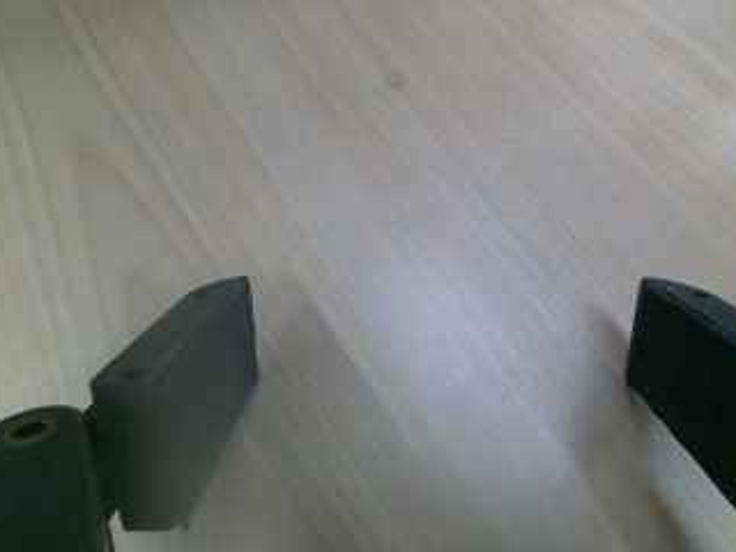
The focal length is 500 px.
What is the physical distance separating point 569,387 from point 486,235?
0.038 metres

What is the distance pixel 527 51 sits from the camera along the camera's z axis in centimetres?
13.7

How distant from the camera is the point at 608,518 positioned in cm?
8.9

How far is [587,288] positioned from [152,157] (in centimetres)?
11.0

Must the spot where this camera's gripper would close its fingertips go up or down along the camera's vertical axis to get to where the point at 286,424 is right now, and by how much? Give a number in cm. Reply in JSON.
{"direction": "down", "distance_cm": 2.3}

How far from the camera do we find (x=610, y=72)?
13.2cm

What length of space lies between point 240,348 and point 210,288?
0.036 ft

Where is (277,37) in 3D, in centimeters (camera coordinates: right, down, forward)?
(-2.6, -6.8, 14.4)

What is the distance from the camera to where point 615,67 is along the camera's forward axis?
133 mm

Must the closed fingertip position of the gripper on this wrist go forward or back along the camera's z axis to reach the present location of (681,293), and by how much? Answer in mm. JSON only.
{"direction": "back", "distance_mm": 36}

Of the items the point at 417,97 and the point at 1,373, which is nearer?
the point at 1,373

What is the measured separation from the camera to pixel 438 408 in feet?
0.327

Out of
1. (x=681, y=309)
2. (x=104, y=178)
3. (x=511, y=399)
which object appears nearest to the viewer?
(x=681, y=309)

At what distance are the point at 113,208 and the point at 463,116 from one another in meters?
0.090

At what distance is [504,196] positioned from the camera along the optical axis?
118mm

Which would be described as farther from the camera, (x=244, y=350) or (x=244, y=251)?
(x=244, y=251)

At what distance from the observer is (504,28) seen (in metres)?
0.141

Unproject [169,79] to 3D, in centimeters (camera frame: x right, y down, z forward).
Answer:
(-5.4, -5.4, 14.0)

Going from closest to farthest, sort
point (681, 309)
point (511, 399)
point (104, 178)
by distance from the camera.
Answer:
point (681, 309) → point (511, 399) → point (104, 178)

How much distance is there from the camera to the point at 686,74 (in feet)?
0.427

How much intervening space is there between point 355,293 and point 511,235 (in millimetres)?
38

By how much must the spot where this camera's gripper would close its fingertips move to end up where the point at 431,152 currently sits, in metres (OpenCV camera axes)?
(0.000, -0.037, 0.013)

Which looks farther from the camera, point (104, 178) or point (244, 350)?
point (104, 178)

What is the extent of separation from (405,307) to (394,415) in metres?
0.023

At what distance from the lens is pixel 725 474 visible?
0.216 feet

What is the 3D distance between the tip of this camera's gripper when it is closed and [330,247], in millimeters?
28

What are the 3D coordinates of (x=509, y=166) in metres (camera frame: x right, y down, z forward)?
(0.035, -0.027, 0.122)
